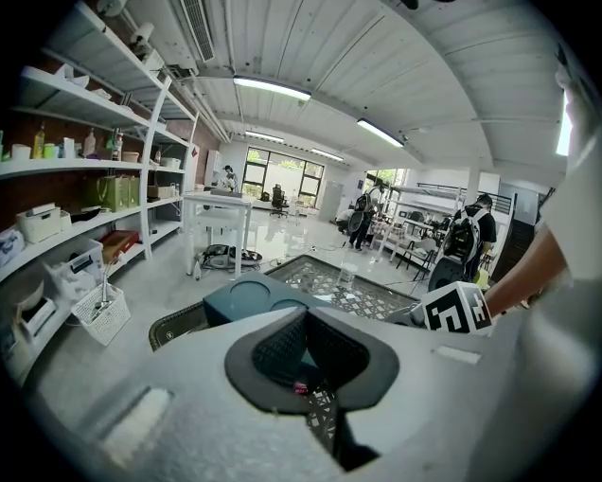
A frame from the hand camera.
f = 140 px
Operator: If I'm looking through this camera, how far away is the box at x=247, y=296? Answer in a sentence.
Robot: The distance between the lens and the box at x=247, y=296 is 0.26 meters.
